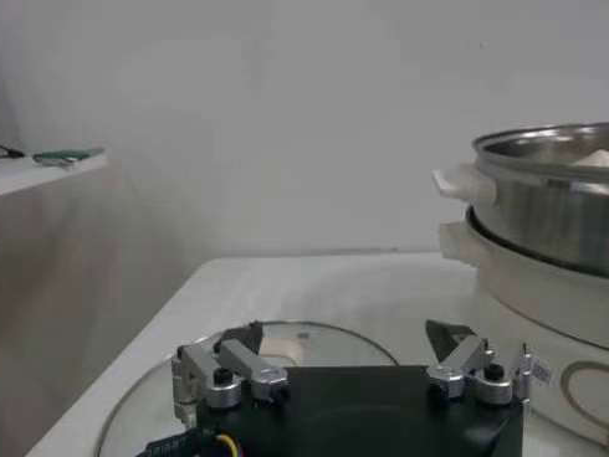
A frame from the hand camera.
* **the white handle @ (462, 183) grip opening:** 4.8 cm
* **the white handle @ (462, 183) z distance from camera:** 34.8 cm
